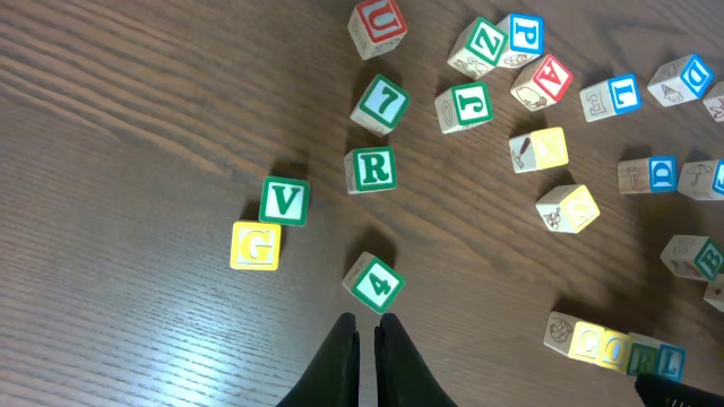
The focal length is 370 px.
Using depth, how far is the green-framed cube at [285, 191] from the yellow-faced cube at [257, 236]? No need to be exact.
0.03m.
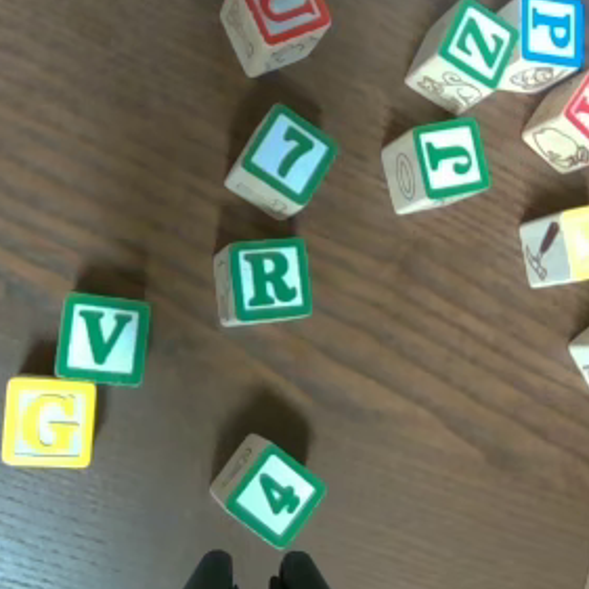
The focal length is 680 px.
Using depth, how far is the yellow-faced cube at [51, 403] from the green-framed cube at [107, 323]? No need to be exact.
0.03m.
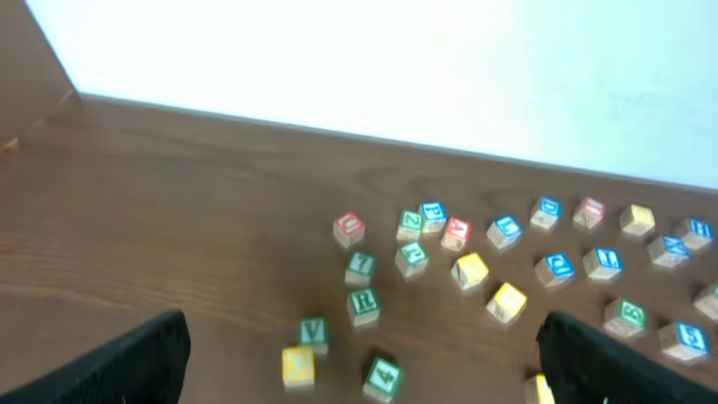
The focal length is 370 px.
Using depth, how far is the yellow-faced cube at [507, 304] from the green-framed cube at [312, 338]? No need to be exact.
0.23m.
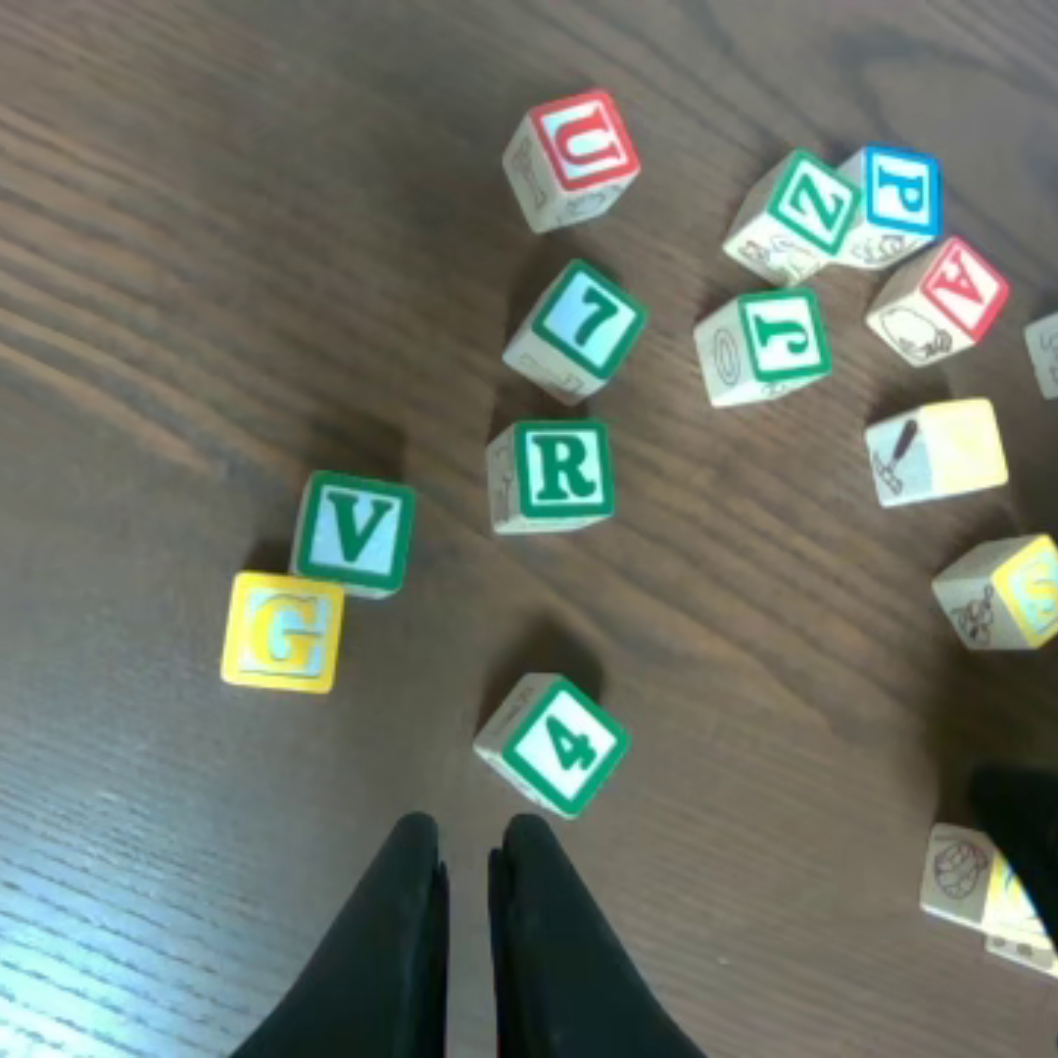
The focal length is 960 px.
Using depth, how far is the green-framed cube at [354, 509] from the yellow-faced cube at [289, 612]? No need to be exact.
0.03m.
